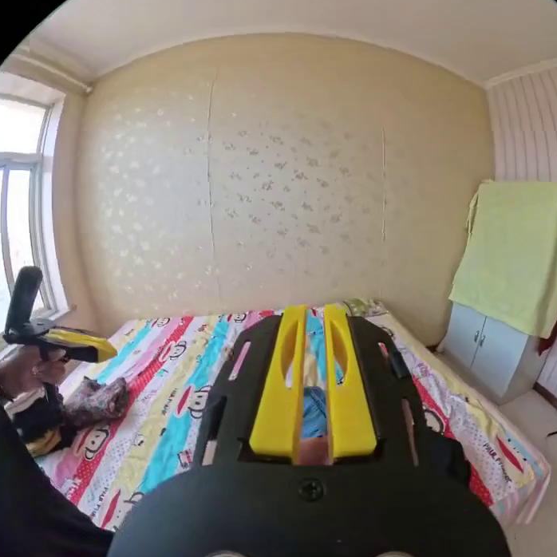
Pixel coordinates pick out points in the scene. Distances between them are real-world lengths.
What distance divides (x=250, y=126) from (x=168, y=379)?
1.828 metres

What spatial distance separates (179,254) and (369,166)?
5.548 ft

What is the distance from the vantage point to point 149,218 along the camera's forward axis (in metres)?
1.736

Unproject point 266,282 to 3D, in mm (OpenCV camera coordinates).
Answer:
(-103, 27, 1840)

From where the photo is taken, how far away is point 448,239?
5.723 feet

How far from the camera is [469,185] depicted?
1.614 metres

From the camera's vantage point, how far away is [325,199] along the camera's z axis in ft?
5.586

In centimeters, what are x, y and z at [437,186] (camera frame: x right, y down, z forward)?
(139.6, -90.8, 164.2)

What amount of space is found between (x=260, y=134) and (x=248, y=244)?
883mm

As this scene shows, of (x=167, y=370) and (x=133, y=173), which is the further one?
(x=133, y=173)

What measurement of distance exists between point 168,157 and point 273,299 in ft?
4.877

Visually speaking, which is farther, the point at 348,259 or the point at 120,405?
the point at 348,259

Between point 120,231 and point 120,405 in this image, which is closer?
point 120,405

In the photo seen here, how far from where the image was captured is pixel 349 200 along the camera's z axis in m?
1.698

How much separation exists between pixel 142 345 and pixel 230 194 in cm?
127.7

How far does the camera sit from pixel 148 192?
5.555ft

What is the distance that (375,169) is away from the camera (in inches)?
64.44

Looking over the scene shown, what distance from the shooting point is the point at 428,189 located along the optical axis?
1.651 metres

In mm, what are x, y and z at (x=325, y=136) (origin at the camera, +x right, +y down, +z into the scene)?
(334, -1145, 1592)

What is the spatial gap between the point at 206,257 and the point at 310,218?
887 mm

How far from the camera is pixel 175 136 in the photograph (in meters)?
1.602
